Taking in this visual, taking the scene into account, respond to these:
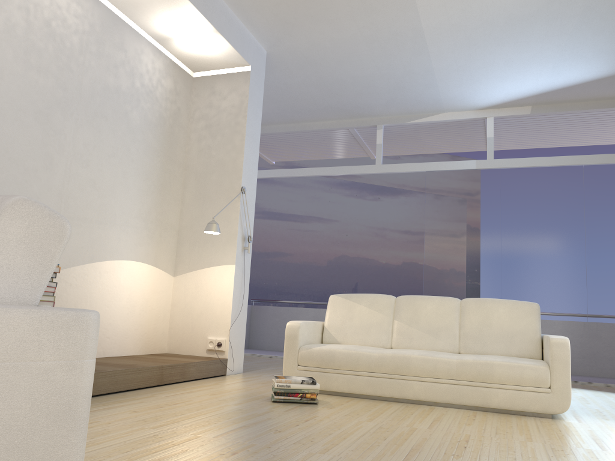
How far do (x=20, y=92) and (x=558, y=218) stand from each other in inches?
242

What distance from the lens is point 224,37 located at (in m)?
5.17

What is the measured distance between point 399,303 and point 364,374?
91cm

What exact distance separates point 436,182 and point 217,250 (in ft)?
11.4

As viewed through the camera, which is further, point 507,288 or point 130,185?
point 507,288

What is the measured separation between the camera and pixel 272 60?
6312 millimetres

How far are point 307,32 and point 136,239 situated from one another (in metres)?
2.78

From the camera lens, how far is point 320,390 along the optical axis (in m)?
4.30

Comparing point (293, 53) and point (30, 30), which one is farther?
point (293, 53)

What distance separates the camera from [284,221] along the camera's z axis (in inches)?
487

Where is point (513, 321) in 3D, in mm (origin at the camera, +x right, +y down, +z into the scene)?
(1716, 757, 4431)

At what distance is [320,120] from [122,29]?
376 cm

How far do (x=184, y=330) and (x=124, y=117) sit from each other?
7.11ft

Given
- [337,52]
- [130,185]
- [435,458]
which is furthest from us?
[337,52]

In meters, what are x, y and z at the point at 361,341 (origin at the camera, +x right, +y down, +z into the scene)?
(0.49, 1.00, 4.76)

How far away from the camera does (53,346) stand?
1.16 m

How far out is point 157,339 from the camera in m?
5.32

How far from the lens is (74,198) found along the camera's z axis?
4.29 meters

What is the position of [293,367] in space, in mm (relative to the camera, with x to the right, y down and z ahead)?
(-116, 1128, 4378)

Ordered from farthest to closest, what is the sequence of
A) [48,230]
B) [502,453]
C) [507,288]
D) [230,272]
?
[507,288] → [230,272] → [502,453] → [48,230]

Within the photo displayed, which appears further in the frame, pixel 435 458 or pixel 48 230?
pixel 435 458

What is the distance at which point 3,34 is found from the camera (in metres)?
3.68

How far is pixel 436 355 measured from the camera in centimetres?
405
